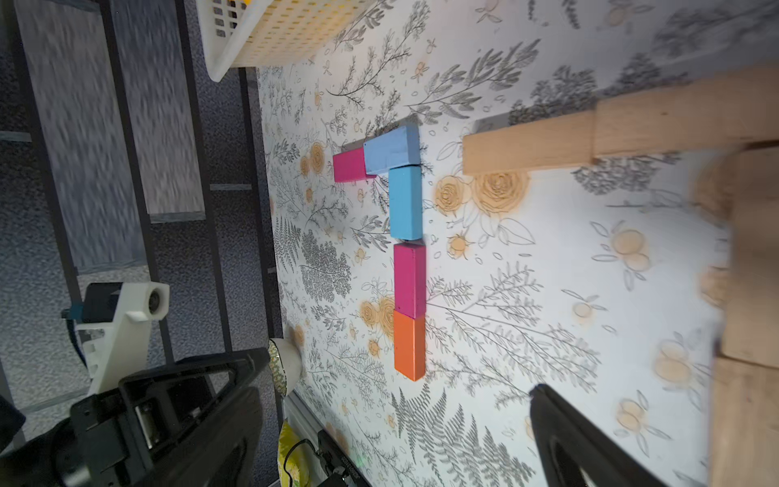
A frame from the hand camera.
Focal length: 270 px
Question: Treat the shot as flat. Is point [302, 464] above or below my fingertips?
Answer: below

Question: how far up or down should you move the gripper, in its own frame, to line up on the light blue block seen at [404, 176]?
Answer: 3.2 cm up

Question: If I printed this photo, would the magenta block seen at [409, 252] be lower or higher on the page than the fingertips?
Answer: higher

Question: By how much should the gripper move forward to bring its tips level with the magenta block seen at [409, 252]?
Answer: 15.1 cm

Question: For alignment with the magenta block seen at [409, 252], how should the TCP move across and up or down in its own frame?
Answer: 1.3 cm to the right / 2.5 cm down

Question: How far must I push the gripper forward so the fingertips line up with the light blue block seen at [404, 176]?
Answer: 17.3 cm

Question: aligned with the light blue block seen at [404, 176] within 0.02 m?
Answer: no

